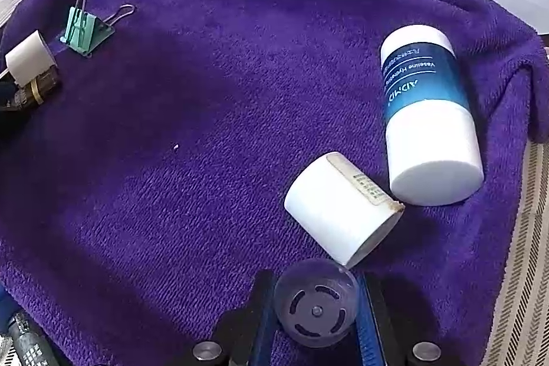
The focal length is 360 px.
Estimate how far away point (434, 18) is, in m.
0.160
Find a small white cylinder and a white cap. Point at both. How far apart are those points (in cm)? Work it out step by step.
Small white cylinder: pixel (434, 165), depth ≈ 11.6 cm
White cap: pixel (333, 200), depth ≈ 11.4 cm
Difference in the image plane ≈ 3.6 cm
Depth difference = 11.6 - 11.4 = 0.2 cm
Straight-line distance = √(difference in the image plane² + depth difference²) = √(3.6² + 0.2²) = 3.6 cm
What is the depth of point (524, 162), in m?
0.161
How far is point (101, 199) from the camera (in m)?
0.140
